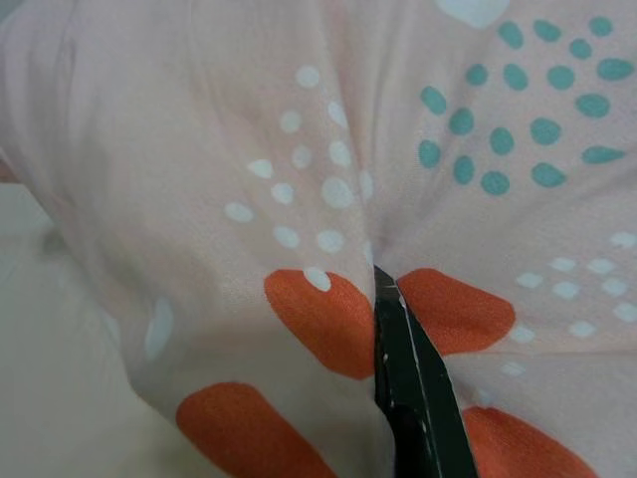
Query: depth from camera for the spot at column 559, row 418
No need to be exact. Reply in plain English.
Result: The spot at column 559, row 418 lies at roughly 3 inches from the camera.
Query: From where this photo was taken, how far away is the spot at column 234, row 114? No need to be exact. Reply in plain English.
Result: The camera sees the spot at column 234, row 114 at a depth of 4 inches.
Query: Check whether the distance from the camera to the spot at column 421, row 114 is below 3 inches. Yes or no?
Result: no
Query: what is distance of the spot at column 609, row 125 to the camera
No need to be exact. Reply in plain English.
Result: The spot at column 609, row 125 sits 4 inches from the camera.
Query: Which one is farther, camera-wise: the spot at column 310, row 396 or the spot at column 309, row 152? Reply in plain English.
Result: Measured from the camera, the farther of the spot at column 310, row 396 and the spot at column 309, row 152 is the spot at column 309, row 152.
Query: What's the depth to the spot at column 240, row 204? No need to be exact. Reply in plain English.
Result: In camera coordinates, the spot at column 240, row 204 has a depth of 3 inches.
